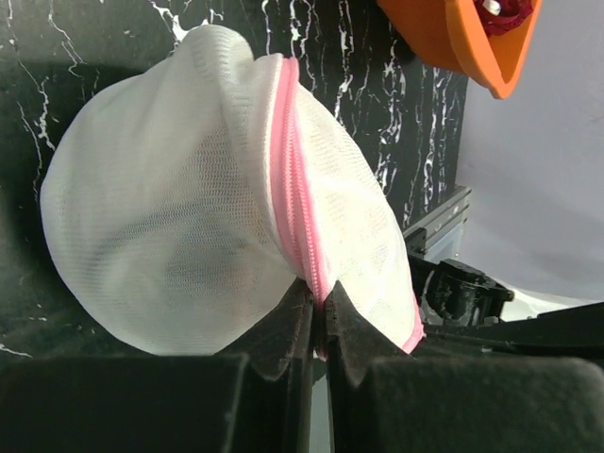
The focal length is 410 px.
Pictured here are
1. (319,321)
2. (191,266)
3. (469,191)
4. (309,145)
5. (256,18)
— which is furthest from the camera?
(469,191)

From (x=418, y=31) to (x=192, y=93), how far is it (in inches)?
12.25

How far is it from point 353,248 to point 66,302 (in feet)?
0.577

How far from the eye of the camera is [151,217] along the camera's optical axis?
161 millimetres

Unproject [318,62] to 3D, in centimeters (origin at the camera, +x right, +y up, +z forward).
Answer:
(1.4, 13.8, 34.4)

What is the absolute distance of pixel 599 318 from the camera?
21.6 cm

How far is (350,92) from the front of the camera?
39.1cm

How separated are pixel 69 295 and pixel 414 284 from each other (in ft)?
1.289

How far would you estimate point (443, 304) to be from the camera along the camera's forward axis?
476 millimetres

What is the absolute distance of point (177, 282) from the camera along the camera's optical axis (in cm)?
16.5

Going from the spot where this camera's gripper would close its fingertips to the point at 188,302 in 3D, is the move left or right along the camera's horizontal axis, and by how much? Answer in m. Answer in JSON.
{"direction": "left", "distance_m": 0.052}

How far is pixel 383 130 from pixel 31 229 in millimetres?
352

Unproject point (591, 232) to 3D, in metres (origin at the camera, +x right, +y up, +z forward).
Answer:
(0.457, -0.009, 0.613)

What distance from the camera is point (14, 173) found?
0.200m

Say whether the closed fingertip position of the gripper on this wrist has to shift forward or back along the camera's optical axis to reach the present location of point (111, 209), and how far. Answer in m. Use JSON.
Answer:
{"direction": "forward", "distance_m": 0.020}

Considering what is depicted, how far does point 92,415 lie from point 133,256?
0.147 m

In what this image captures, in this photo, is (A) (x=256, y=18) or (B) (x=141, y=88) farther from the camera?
(A) (x=256, y=18)

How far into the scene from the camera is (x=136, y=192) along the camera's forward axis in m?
0.162

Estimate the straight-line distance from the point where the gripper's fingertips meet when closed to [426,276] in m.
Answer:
0.391

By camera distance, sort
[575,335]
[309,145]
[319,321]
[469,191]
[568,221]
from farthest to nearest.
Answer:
[469,191]
[568,221]
[575,335]
[309,145]
[319,321]

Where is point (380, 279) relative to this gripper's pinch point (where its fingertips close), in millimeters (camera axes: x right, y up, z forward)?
(26, -3, 16)

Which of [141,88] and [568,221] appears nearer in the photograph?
[141,88]

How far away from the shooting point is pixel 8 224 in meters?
0.203

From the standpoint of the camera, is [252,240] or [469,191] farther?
[469,191]

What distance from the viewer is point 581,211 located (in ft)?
2.006

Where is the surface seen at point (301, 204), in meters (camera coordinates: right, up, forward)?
(0.000, 0.007, 0.122)

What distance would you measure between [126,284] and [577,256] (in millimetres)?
702
